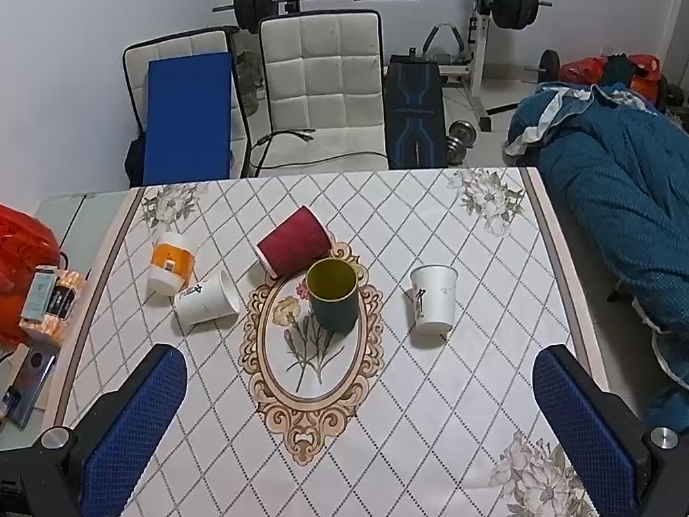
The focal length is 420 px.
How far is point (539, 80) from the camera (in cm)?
250.1
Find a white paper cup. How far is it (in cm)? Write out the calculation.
Location: (431, 282)
Opposite edges: (433, 265), (433, 333)
Span in pixels = 333 − 265 = 68 px
Actual span ≈ 10.2 cm
Depth = focal length × actual span ÷ span in pixels = 420 × 10.2 ÷ 68 = 63.0 cm
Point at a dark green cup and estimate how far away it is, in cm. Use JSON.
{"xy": [330, 280], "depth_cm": 59.5}
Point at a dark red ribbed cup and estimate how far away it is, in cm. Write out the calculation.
Location: (300, 240)
Opposite edges: (266, 270), (321, 224)
Span in pixels = √((321 − 266)² + (270 − 224)²) = 72 px
Actual span ≈ 11.6 cm
Depth = focal length × actual span ÷ span in pixels = 420 × 11.6 ÷ 72 = 67.7 cm
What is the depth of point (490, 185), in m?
0.833
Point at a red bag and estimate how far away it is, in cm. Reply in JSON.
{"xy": [17, 240], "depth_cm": 61.0}
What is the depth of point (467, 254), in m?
0.719
